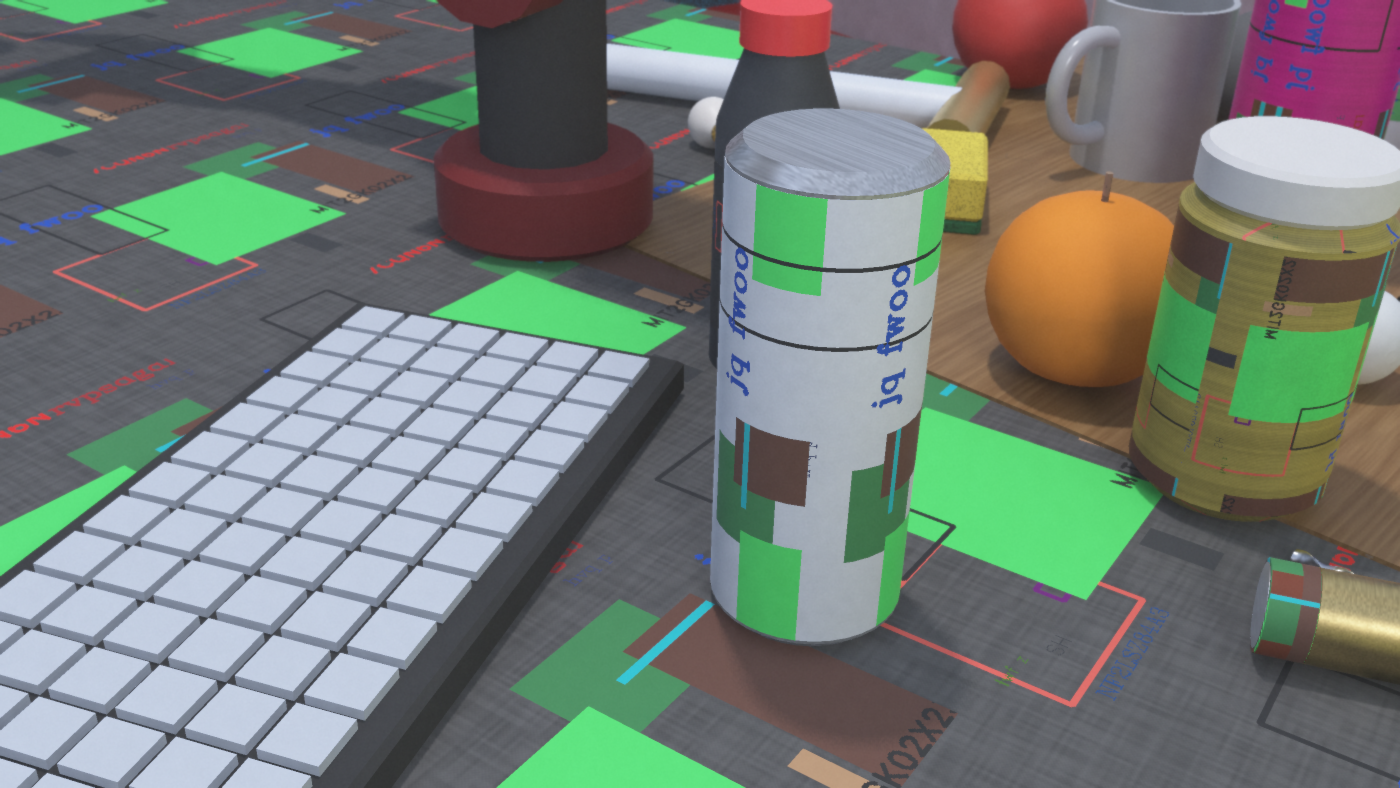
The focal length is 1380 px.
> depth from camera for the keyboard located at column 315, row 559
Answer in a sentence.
Judging by eye, the keyboard located at column 315, row 559 is 371 mm from the camera.
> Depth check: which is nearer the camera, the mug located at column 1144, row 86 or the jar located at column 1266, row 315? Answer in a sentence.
In this photo, of the mug located at column 1144, row 86 and the jar located at column 1266, row 315, the one closer to the camera is the jar.
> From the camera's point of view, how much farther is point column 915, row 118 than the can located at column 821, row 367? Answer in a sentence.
Seen from the camera, point column 915, row 118 lies further off than the can located at column 821, row 367 by about 402 mm.
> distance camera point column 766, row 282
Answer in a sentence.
The depth of point column 766, row 282 is 320 mm.
